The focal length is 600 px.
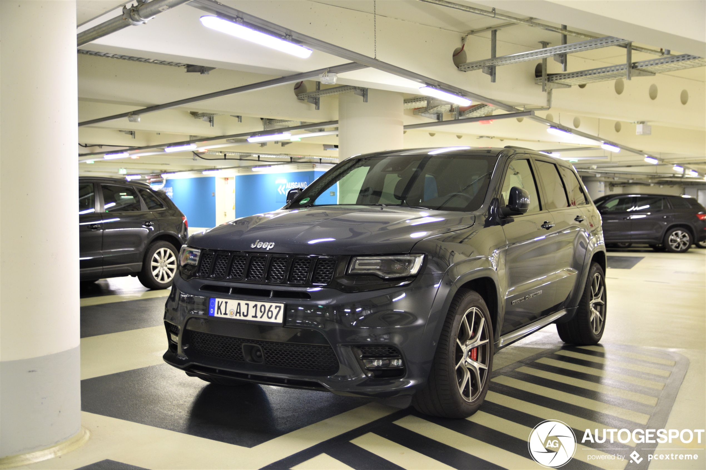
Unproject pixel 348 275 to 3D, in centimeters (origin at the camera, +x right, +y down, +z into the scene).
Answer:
(-2, 20, 291)

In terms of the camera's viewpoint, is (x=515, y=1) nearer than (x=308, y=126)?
Yes

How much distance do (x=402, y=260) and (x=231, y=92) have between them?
718 cm

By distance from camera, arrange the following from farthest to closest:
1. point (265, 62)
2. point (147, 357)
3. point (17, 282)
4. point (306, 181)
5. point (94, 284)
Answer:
point (306, 181), point (94, 284), point (265, 62), point (147, 357), point (17, 282)

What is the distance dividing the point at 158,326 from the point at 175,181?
30459 mm

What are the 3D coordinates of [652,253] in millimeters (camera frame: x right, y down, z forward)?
(8144, 498, 16312)

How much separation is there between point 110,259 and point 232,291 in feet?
17.1

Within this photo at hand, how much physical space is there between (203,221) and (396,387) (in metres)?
30.5

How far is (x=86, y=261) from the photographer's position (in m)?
7.38

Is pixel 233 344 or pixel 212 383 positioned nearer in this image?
pixel 233 344

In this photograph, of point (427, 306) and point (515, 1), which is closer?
point (427, 306)

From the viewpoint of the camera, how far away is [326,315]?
9.29ft

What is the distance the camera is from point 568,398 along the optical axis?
3846 mm

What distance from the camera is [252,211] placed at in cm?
2873

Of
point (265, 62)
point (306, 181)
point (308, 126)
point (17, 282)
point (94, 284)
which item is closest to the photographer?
point (17, 282)

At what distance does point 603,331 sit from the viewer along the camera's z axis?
5.54m

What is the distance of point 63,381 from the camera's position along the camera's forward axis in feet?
9.75

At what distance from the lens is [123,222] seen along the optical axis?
25.6 ft

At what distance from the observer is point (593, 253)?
515 centimetres

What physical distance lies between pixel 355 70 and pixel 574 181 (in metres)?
4.19

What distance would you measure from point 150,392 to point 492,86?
7852 mm

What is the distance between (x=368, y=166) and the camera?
445 centimetres

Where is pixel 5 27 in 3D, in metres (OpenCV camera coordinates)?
(-1.64, -0.98, 2.85)
